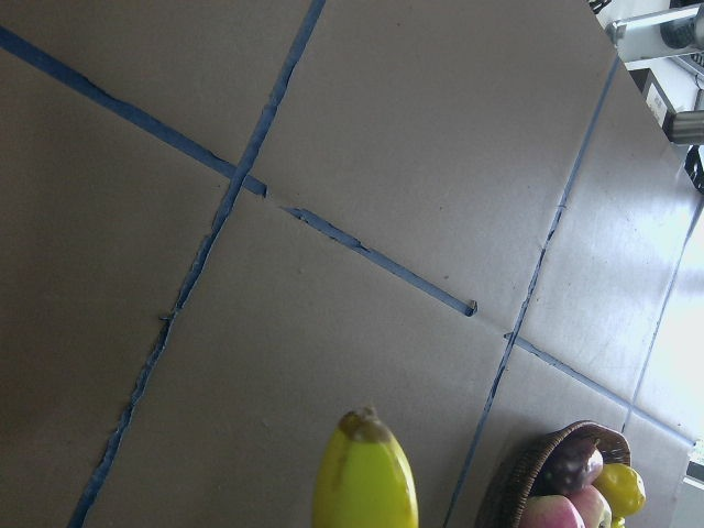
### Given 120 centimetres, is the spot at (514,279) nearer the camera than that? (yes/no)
yes

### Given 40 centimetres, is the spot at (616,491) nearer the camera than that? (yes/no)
no

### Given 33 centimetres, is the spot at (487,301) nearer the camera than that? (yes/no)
no

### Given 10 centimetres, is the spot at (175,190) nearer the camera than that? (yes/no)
no

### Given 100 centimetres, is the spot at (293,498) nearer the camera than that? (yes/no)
yes

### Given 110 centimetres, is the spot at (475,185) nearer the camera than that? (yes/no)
yes

